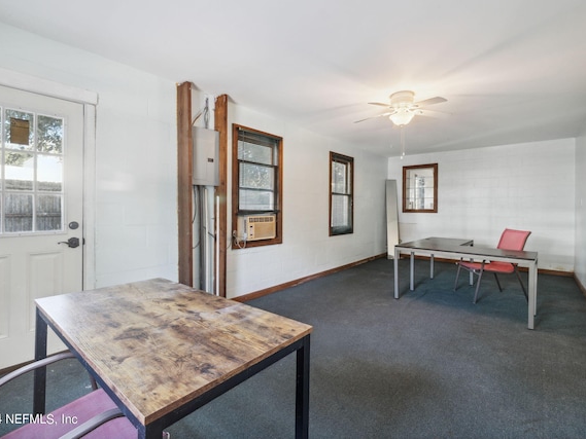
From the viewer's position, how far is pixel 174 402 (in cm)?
69

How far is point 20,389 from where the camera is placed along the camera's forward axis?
1.91 m

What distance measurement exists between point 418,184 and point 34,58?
260 inches

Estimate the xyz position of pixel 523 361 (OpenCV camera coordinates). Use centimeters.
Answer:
(180, 111, 226)

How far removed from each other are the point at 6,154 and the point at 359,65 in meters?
2.81

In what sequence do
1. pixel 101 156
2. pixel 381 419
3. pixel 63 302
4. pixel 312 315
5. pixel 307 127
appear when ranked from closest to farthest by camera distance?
pixel 63 302 → pixel 381 419 → pixel 101 156 → pixel 312 315 → pixel 307 127

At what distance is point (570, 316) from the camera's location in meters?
3.18

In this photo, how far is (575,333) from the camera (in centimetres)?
274

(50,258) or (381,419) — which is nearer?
(381,419)

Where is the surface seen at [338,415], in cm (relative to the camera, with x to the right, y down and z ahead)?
(26, 114, 169)

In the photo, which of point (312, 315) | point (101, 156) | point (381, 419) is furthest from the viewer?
point (312, 315)

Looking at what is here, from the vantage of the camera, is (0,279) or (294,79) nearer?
(0,279)

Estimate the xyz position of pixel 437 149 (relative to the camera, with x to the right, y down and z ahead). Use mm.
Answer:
(2994, -1454, 6033)

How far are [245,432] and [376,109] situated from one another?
351 centimetres

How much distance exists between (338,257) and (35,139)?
443 cm

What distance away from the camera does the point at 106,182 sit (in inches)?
99.3

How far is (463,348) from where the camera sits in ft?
8.19

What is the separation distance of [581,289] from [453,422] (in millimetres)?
4039

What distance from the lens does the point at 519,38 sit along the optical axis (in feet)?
6.92

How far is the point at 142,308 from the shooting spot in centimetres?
131

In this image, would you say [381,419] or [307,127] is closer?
[381,419]

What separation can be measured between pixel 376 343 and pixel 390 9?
255 centimetres

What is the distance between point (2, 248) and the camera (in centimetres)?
207
